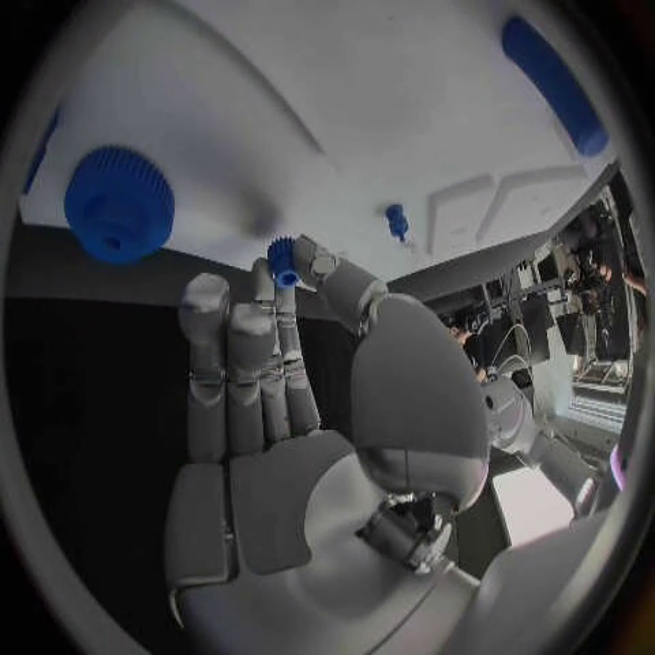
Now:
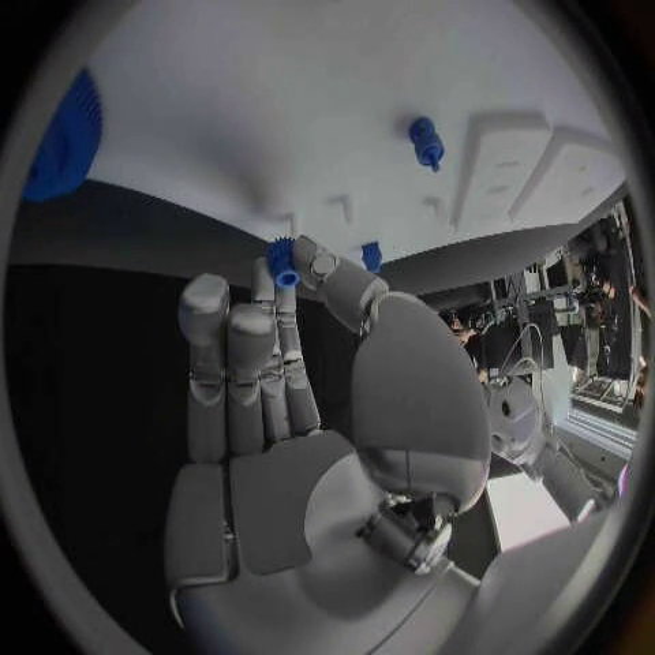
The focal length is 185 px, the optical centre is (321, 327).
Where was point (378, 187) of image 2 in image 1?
[365, 244]
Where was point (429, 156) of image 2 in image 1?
[398, 232]
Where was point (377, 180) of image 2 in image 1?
[364, 240]
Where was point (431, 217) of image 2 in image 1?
[409, 253]
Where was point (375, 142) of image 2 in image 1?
[362, 222]
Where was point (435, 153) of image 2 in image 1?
[402, 230]
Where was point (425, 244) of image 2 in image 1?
[408, 270]
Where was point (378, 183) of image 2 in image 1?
[365, 242]
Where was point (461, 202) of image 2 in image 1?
[431, 243]
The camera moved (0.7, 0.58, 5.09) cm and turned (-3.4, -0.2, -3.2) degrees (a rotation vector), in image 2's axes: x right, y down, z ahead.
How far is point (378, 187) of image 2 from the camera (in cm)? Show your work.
Same point in image 1: (365, 244)
Lens distortion: too large to triangulate
Depth by eye ≈ 10.6 cm
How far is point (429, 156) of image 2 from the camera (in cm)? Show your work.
Same point in image 1: (398, 232)
Lens distortion: too large to triangulate
Depth by eye ≈ 6.2 cm
